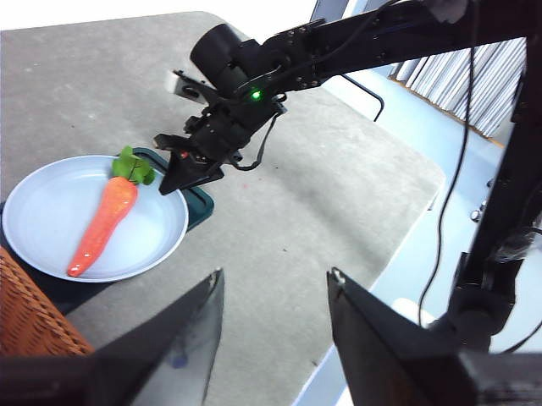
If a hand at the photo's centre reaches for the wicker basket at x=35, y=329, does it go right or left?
left
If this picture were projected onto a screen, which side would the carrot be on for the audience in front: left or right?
left
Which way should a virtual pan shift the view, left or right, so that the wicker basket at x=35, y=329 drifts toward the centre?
left
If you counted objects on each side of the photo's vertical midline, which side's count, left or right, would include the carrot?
left
